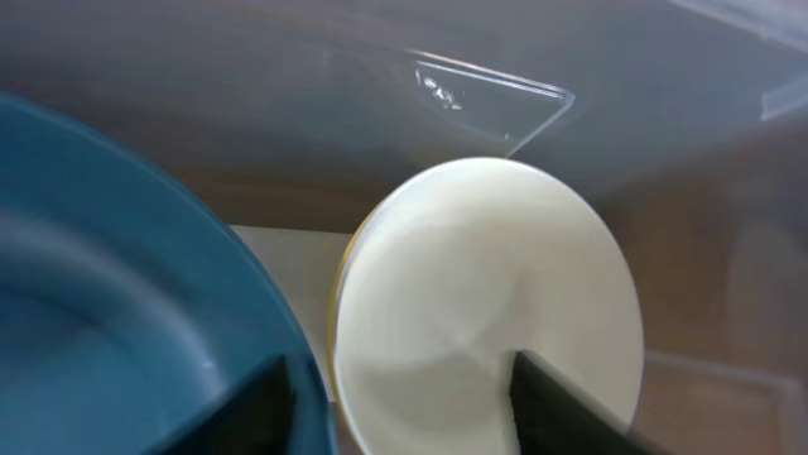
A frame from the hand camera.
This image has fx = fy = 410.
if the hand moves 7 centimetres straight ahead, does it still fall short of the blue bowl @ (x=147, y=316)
no
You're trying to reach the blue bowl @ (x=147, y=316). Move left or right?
left
